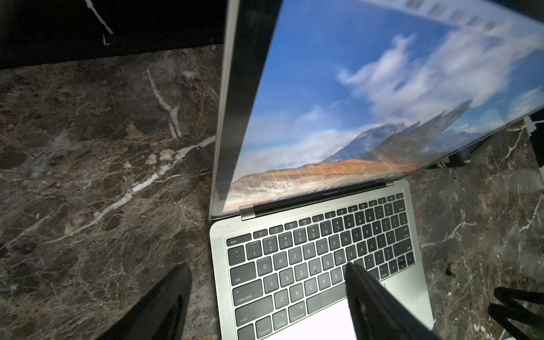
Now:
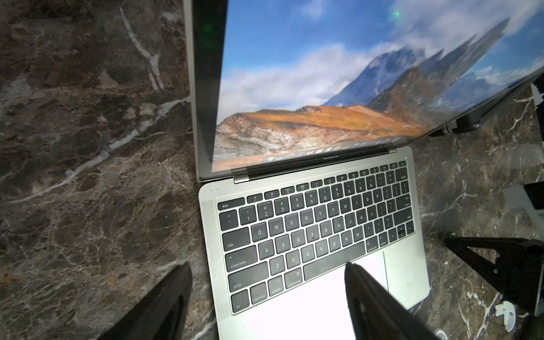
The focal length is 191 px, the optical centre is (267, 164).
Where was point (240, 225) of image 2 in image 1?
[246, 260]
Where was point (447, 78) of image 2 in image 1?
[429, 135]
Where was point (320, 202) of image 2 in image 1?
[321, 236]
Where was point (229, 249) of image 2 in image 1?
[236, 283]
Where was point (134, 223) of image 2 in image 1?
[150, 259]
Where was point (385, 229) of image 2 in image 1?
[385, 260]
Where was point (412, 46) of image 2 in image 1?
[392, 123]
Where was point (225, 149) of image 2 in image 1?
[236, 196]
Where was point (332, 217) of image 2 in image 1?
[334, 250]
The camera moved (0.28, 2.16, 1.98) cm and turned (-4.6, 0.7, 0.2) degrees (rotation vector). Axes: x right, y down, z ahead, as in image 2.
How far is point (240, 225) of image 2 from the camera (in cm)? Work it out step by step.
Match in image 1: (246, 260)
Lens distortion: small, but non-square pixels can throw off triangulation
Estimated depth ≈ 18.6 cm
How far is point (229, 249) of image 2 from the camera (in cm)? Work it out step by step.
Match in image 1: (236, 283)
Lens distortion: small, but non-square pixels can throw off triangulation
Estimated depth ≈ 18.2 cm
